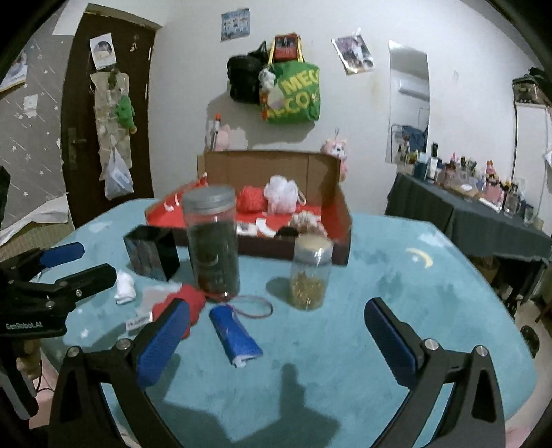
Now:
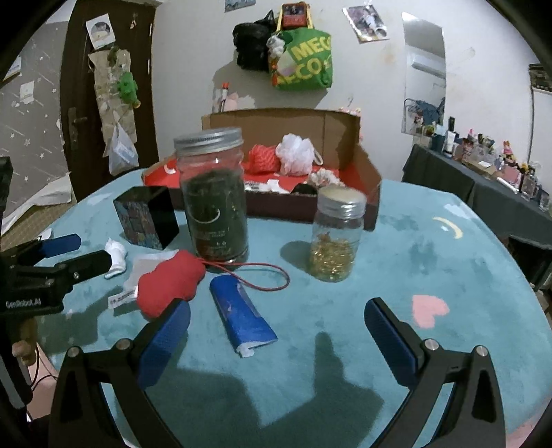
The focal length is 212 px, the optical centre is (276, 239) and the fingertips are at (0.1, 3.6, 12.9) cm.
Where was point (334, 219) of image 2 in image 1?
[307, 263]
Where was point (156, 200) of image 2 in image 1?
[162, 239]
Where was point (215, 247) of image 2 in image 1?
[214, 283]
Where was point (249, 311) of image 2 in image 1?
[242, 333]
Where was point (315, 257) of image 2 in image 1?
[293, 291]
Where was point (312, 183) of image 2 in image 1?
[294, 224]
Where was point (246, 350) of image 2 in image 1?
[239, 362]
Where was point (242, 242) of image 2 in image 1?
[235, 279]
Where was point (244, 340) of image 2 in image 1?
[238, 354]
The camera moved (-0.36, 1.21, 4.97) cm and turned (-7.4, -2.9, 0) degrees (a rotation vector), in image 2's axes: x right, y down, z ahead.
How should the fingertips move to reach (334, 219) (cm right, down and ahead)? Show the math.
Match in image 1: (307, 263)
Lens distortion: small
Corrected for the turn = (307, 263) rotated by (7.4, 2.9, 0) degrees = (318, 236)
Parallax in y = 236 - 219 = 17 px
Pixels from centre = 236 - 239 = -3 px
Depth = (focal length × move down - pixels from centre × move ahead) / parallax = (212 × 1.21 - (-3) × 4.97) / 17 = (256.52 - (-14.91)) / 17 = 271.43 / 17 = 16.0 cm
Right of the camera = (x - centre x) × depth / focal length = (334 - 276) × 16.0 / 212 = 4.4 cm
Down from the camera = (y - centre y) × depth / focal length = (219 - 239) × 16.0 / 212 = -1.5 cm
Offset = (right, down, depth) - fingertips = (4.4, -1.5, 16.0) - (0.1, 3.6, 12.9) = (4.3, -5.1, 3.1) cm
Between the fingers? no
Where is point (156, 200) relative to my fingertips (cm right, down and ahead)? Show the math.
Match in image 1: (162, 239)
Lens distortion: too large to triangulate
Depth by eye ≈ 20.1 cm
Right of the camera ≈ -13.1 cm
Down from the camera ≈ -4.3 cm
Offset = (right, down, depth) - fingertips = (-13.1, -4.3, 20.1) - (0.1, 3.6, 12.9) = (-13.2, -7.9, 7.2) cm
Between the fingers? no
